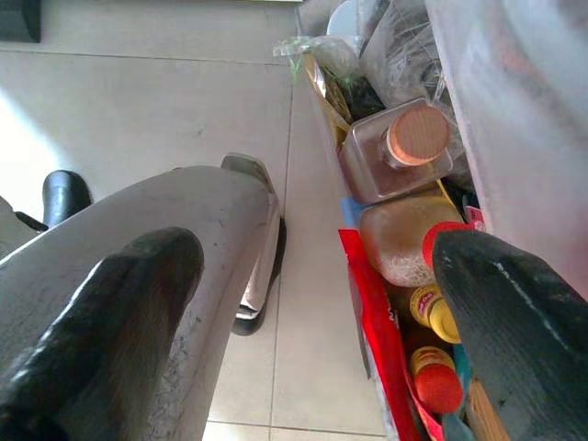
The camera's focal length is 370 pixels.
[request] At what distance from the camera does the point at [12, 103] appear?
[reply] 61 cm
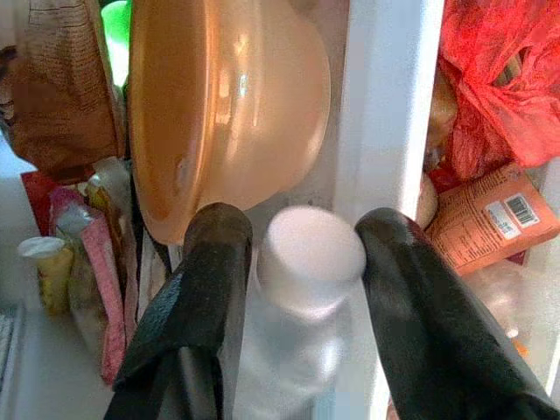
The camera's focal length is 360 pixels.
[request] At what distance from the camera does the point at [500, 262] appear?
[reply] 23 cm
